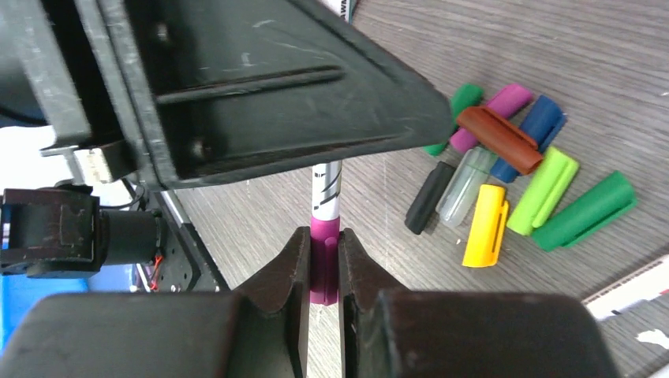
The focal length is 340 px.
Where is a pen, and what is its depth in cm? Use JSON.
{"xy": [642, 287], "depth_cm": 12.6}
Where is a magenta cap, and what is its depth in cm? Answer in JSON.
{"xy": [512, 98], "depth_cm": 16.0}
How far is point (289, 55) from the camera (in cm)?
9.3
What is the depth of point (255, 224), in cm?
30.2
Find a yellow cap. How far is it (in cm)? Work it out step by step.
Pixel: (486, 234)
Endpoints: (478, 267), (497, 186)
Apparent size = sqrt((497 - 478)**2 + (267 - 186)**2) = 83 px
True size ~ 4.0 cm
Depth = focal length * true size / apparent size = 340 * 4.0 / 83 = 16.4 cm
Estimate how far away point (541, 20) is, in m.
0.164
